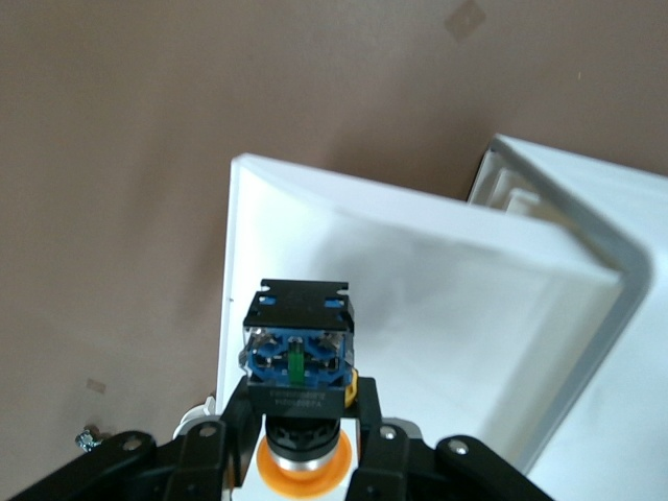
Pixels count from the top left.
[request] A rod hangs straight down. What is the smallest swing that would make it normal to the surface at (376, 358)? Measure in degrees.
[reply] 5
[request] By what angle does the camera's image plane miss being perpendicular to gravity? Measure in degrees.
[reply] 27
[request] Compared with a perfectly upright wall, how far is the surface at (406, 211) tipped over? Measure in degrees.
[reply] 8
